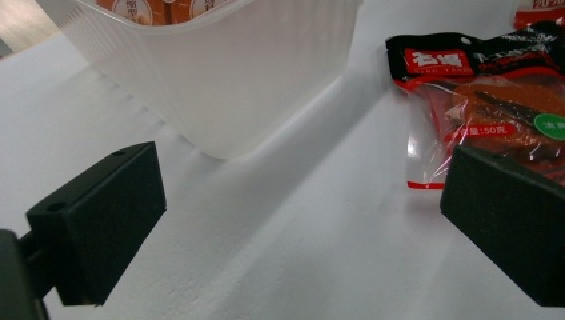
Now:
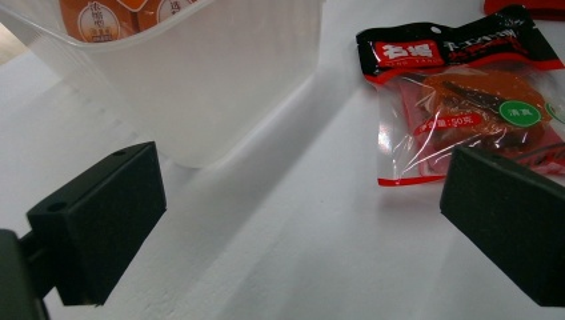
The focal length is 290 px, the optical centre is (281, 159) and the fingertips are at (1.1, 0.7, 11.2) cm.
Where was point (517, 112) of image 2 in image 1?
[553, 125]
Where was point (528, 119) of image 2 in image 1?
[563, 132]
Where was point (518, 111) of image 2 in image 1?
[553, 124]
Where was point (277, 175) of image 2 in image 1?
[304, 171]
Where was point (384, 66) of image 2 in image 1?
[413, 72]
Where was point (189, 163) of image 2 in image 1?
[217, 153]
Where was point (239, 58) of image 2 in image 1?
[278, 53]
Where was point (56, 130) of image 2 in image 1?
[82, 113]
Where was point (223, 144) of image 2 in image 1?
[251, 137]
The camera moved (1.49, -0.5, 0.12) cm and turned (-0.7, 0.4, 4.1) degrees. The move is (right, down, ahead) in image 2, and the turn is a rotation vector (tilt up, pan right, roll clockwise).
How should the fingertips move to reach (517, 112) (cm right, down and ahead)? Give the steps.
Match in image 1: (553, 125)
Lens distortion: small
Corrected for the turn = (553, 125) rotated by (0.7, -0.4, -4.1) degrees = (547, 102)
Shift in x = 547 − 517 = 30 px
Pixels from centre = 547 − 281 = 266 px
Depth = (focal length × move right − pixels from centre × move ahead) / shift = (290 × 1.49 − 266 × 0.12) / 30 = (432.1 − 31.92) / 30 = 400.18 / 30 = 13.3 cm
Right of the camera ≈ 11.0 cm
Down from the camera ≈ -2.2 cm
From the fingertips = (right, down, depth) − fingertips = (11.0, -2.2, 13.3) − (1.1, 0.7, 11.2) = (9.9, -2.9, 2.1) cm
Between the fingers? no
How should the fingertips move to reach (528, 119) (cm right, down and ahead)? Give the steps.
Match in image 1: (563, 132)
Lens distortion: small
Corrected for the turn = (563, 132) rotated by (0.7, -0.4, -4.1) degrees = (557, 109)
Shift in x = 557 − 528 = 29 px
Pixels from centre = 557 − 281 = 276 px
Depth = (focal length × move right − pixels from centre × move ahead) / shift = (290 × 1.49 − 276 × 0.12) / 29 = (432.1 − 33.12) / 29 = 398.98 / 29 = 13.8 cm
Right of the camera = (x − centre x) × depth / focal length = (528 − 281) × 13.8 / 290 = 11.8 cm
Down from the camera = (y − centre y) × depth / focal length = (119 − 159) × 13.8 / 290 = -1.9 cm
From the fingertips = (right, down, depth) − fingertips = (11.8, -1.9, 13.8) − (1.1, 0.7, 11.2) = (10.7, -2.6, 2.6) cm
Between the fingers? no
